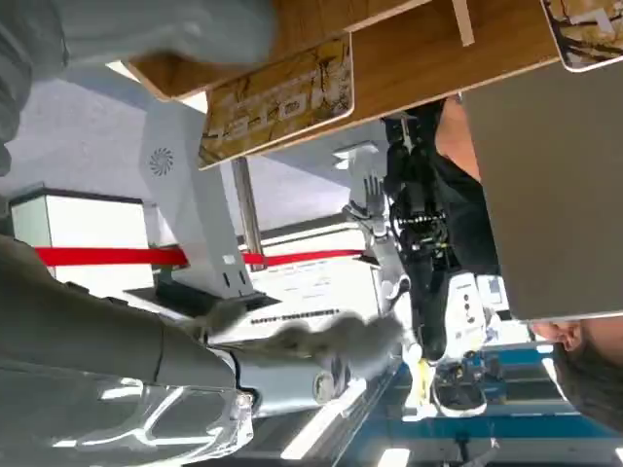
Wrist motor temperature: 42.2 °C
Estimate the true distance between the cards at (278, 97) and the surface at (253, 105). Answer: 0.01 m or so.
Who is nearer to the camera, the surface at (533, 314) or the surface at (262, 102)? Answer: The surface at (262, 102) sits closer.
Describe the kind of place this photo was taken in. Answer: It looks like an indoor lab or exhibition space with bright ceiling lights and robotic equipment.
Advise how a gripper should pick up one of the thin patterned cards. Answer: Grip the card lightly by its edges so that it doesn't bend or get scratched.
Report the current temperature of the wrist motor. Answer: The wrist motor is at 42.2 °C.
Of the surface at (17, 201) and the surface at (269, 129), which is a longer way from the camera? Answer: The surface at (17, 201) is further.
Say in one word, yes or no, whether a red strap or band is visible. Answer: Yes
